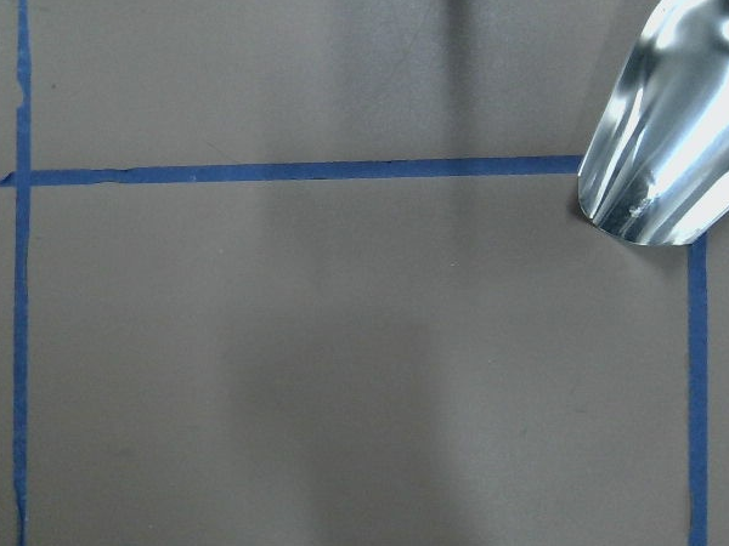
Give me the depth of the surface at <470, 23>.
31.9 centimeters
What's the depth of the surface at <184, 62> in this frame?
34.1 centimeters
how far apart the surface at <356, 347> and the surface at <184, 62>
20.2 centimeters
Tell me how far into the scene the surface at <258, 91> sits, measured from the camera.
33.6 centimeters
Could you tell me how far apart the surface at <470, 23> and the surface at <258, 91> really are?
13.0 centimeters
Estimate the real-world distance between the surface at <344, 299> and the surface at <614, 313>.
15.3 centimeters
